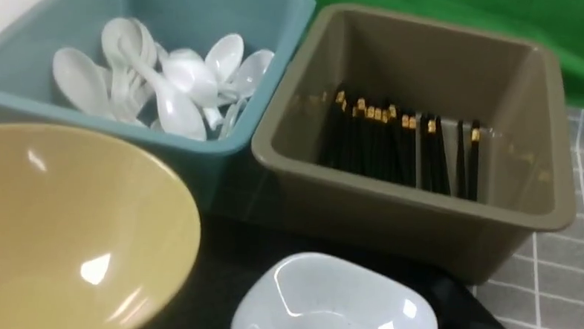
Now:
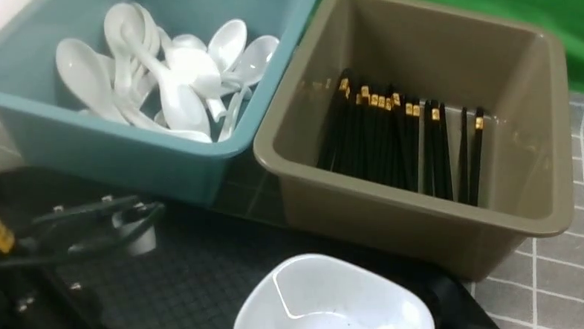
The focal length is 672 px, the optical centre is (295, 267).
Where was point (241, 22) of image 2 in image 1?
[238, 36]
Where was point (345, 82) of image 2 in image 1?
[341, 95]
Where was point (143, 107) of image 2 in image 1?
[139, 116]
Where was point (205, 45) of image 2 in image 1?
[202, 57]
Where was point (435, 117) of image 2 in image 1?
[431, 130]
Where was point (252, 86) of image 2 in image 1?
[249, 97]
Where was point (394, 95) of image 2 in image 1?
[390, 108]
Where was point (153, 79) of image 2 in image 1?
[150, 89]
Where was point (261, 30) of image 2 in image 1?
[258, 44]
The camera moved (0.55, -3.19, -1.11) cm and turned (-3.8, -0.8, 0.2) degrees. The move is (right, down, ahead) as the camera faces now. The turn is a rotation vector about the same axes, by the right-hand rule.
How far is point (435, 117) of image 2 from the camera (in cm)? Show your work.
Match in image 1: (431, 130)
Lens distortion: small
With the camera's turn undone = (431, 130) rotated by (3.8, 0.8, -0.2) degrees = (442, 82)
Disparity in y = 82 − 117 = -35 px
Pixels from centre = 82 − 267 = -185 px
Depth = (focal length × move down − pixels from centre × move ahead) / disparity = (672 × (-3.19) − (-185) × (-1.11)) / (-35) = (-2143.68 − 205.35) / (-35) = -2349.03 / (-35) = 67.1 cm
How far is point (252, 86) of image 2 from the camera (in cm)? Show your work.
Match in image 1: (249, 97)
Lens distortion: small
With the camera's turn undone = (249, 97) rotated by (3.8, 0.8, -0.2) degrees = (257, 49)
Disparity in y = 49 − 86 = -37 px
Pixels from centre = 49 − 267 = -218 px
Depth = (focal length × move down − pixels from centre × move ahead) / disparity = (672 × (-3.19) − (-218) × (-1.11)) / (-37) = (-2143.68 − 241.98) / (-37) = -2385.66 / (-37) = 64.5 cm
